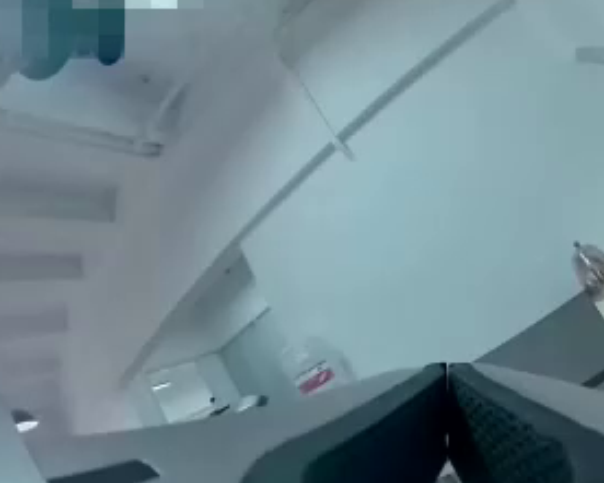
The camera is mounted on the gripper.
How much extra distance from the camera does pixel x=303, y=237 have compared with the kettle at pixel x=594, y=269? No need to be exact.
1.3 meters
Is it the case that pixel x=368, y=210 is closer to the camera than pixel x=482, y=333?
Nope
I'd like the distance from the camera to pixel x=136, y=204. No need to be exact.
3.4 meters
